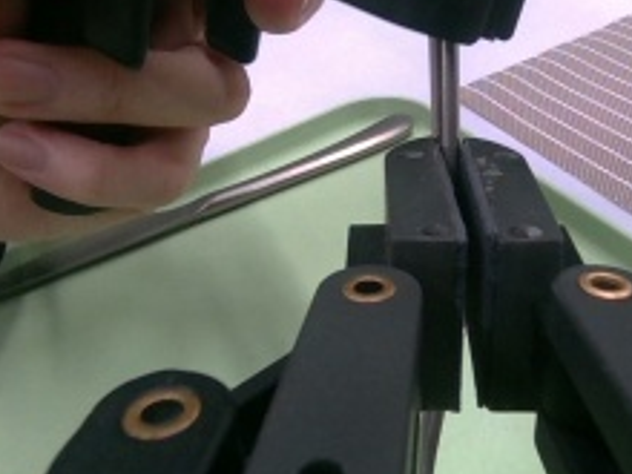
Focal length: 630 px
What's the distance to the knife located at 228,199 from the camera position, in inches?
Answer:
Approximately 11.5 inches.
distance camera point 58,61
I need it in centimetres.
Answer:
Approximately 14.3 centimetres.
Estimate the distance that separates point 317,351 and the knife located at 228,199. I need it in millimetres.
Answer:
Approximately 232 millimetres.
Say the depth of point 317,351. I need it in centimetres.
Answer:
Approximately 6.5 centimetres.
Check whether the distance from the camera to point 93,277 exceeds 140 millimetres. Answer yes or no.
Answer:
Yes.
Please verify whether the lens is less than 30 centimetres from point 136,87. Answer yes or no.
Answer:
Yes.
